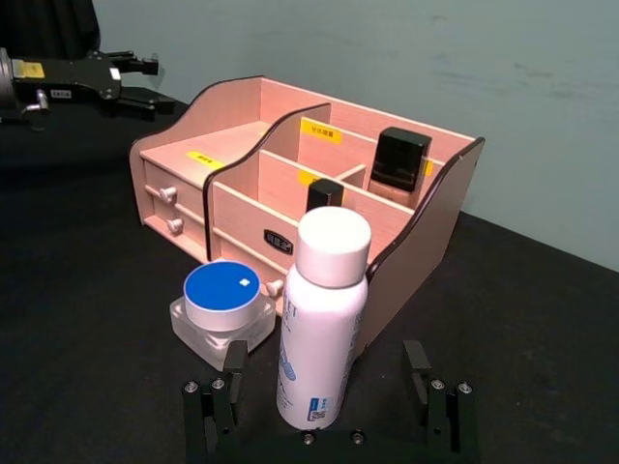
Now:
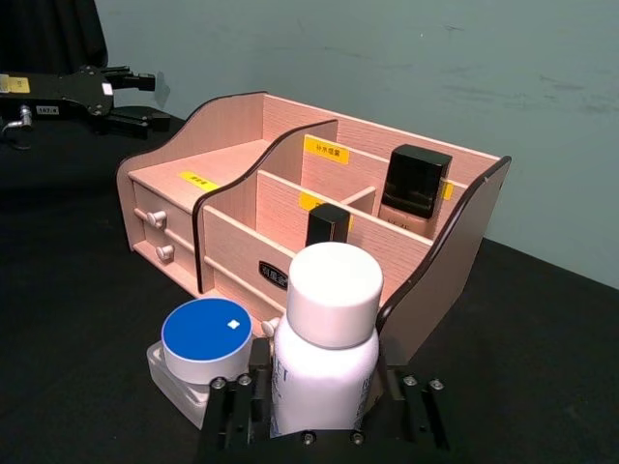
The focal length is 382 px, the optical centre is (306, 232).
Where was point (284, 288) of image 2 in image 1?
[287, 252]
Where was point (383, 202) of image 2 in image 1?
[372, 178]
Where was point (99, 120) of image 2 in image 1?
[109, 103]
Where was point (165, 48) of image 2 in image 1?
[160, 30]
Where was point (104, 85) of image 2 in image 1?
[112, 70]
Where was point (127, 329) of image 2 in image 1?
[146, 291]
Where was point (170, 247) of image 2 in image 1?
[180, 221]
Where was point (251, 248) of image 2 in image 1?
[257, 218]
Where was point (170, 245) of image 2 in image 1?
[179, 218]
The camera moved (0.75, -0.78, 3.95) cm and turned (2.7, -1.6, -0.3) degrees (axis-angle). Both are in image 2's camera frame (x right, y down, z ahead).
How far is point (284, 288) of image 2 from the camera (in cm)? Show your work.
In image 1: (287, 252)
Lens distortion: small
Corrected for the turn = (287, 252) rotated by (-2.7, 1.6, 0.3) degrees = (297, 270)
Parallax in y = 270 - 288 = -18 px
Pixels from centre = 270 - 232 = 38 px
Depth = (focal length × move down - pixels from centre × move ahead) / parallax = (382 × (-0.78) - 38 × 3.95) / (-18) = (-297.96 - 150.1) / (-18) = -448.06 / (-18) = 24.9 cm
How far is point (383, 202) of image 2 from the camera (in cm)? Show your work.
In image 1: (372, 178)
Lens distortion: small
Corrected for the turn = (372, 178) rotated by (-2.7, 1.6, 0.3) degrees = (383, 196)
Parallax in y = 196 - 202 = -6 px, too small to triangulate
Depth ≈ 27.7 cm
